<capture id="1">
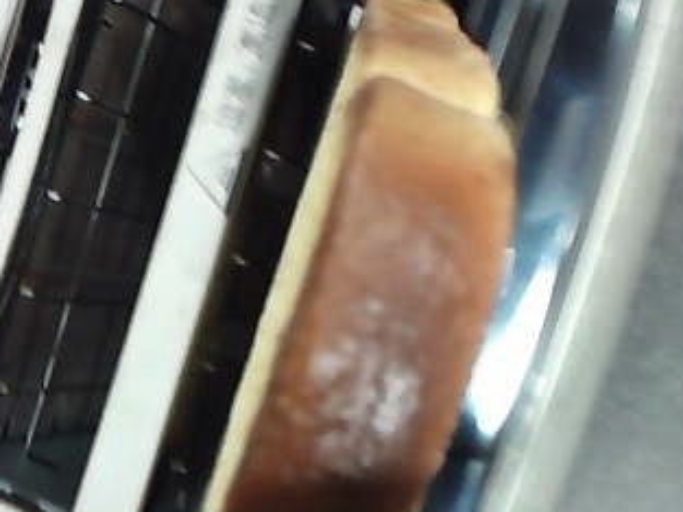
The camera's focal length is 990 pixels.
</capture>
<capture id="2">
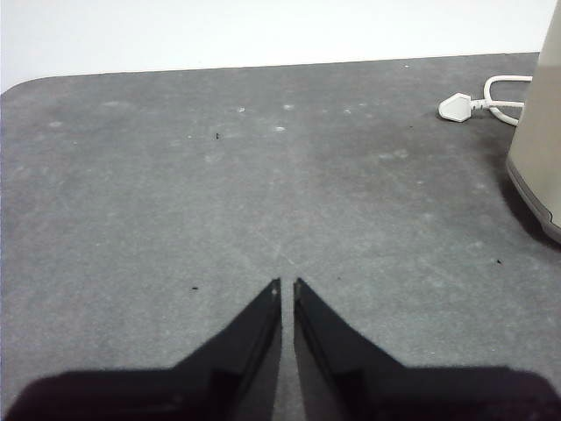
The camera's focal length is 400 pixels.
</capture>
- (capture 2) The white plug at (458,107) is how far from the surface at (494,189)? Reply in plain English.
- Taking depth into account, the surface at (494,189) and the white plug at (458,107) are 0.162 m apart.
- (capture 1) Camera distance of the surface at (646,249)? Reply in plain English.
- The distance from the camera to the surface at (646,249) is 0.362 m.
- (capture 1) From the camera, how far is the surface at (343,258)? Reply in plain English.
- From the look of it, the surface at (343,258) is 0.090 m from the camera.
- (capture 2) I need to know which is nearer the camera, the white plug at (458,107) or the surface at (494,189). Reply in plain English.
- Comparing the white plug at (458,107) and the surface at (494,189), the smaller distance from the camera belongs to the surface at (494,189).
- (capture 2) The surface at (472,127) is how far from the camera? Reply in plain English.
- The surface at (472,127) has a depth from the camera of 0.478 m.
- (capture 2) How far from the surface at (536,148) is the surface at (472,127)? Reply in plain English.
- A string stretched from the surface at (472,127) to the surface at (536,148) would measure 0.174 m.
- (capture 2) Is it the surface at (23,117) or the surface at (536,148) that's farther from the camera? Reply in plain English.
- Of the pair the surface at (23,117) and the surface at (536,148), the one farther out is the surface at (23,117).
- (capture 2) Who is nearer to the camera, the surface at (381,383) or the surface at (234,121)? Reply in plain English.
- In the depth comparison of the surface at (381,383) and the surface at (234,121), the closer one is the surface at (381,383).
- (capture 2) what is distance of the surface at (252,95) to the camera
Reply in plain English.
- The range from the camera to the surface at (252,95) is 0.586 m.
